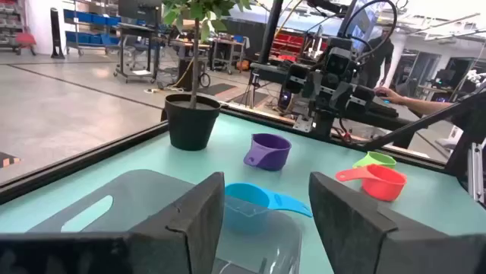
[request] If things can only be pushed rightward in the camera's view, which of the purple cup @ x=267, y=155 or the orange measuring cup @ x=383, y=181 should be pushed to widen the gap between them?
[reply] The orange measuring cup.
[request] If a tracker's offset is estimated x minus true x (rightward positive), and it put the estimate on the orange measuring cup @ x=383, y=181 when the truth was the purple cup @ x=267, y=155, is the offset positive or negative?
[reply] Positive.
